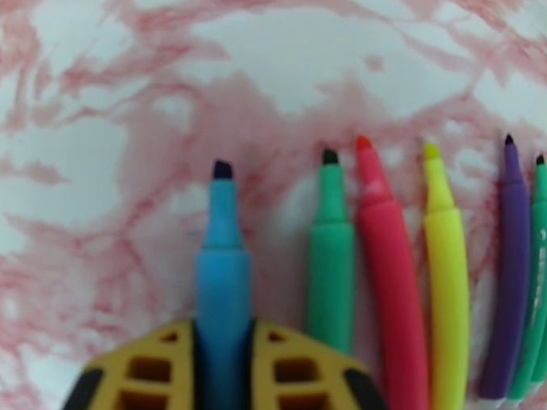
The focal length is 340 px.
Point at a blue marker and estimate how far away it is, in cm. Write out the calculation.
Location: (222, 264)
Opposite edges: (195, 295), (252, 295)
Span in the image = 252 - 195 = 57 px
Physical span ≈ 1.5 cm
Depth = focal length · physical span / span in the image = 340 · 1.5 / 57 = 8.9 cm
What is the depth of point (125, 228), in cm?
11.0
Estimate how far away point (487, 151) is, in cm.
11.6
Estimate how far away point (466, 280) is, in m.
0.09
